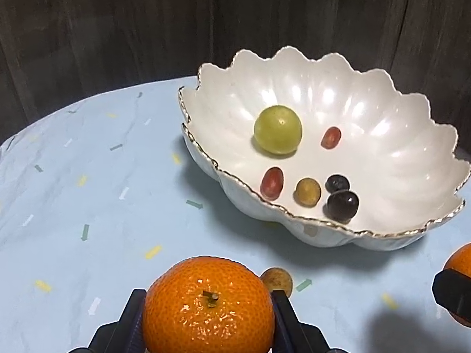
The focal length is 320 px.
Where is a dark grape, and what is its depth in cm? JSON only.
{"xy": [344, 203], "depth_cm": 23.7}
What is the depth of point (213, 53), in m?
0.652
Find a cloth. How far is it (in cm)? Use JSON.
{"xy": [96, 199], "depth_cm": 27.7}
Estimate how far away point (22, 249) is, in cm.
23.7
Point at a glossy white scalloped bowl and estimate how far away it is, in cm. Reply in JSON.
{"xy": [395, 154], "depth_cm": 30.2}
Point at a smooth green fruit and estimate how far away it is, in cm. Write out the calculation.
Location: (278, 129)
Edges: (253, 130), (302, 130)
Apparent span = 302 − 253 = 49 px
True span ≈ 4.6 cm
Depth = focal length × true span ÷ apparent span = 320 × 4.6 ÷ 49 = 30.0 cm
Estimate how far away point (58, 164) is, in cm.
30.7
